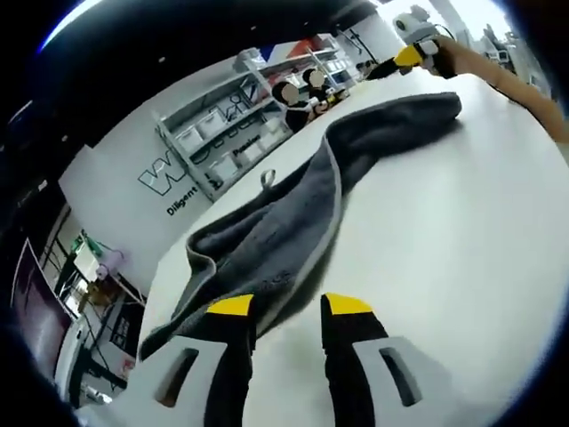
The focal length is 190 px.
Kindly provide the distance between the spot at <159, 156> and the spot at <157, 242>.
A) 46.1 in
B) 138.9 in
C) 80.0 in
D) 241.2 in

A

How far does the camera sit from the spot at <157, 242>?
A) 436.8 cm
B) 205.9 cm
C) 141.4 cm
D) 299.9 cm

B

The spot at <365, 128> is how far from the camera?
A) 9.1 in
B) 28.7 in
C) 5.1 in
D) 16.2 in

A

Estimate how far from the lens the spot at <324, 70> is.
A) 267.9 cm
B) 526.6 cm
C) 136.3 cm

A

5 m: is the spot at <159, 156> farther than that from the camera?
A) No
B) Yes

A

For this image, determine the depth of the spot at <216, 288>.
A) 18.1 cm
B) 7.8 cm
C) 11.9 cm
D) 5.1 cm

A

